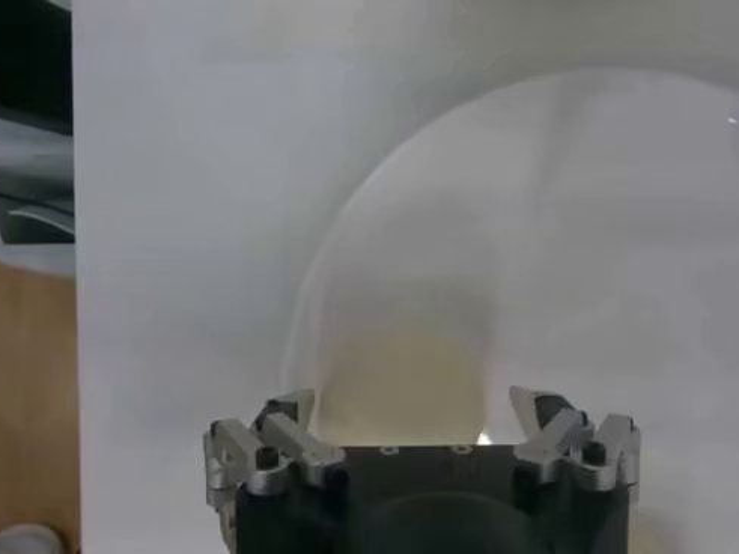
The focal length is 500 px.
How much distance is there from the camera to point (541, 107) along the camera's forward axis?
0.24 meters

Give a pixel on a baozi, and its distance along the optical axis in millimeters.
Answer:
(402, 374), 250 millimeters

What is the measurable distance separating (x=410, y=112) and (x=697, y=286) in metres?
0.17

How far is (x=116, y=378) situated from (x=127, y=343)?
1.9 cm

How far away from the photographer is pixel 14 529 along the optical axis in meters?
1.02

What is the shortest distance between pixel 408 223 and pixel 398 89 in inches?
2.90

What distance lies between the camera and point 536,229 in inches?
9.77

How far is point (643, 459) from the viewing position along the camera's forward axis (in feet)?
0.81

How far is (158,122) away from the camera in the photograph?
26.9 centimetres

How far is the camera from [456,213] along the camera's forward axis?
0.806ft

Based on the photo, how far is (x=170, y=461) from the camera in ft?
0.87

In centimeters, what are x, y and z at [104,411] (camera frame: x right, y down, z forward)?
(-14.1, 7.2, 26.8)

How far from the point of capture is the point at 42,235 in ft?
2.65

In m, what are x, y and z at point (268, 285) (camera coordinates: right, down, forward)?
(-0.053, 0.004, 0.263)

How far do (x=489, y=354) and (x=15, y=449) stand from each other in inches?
45.60
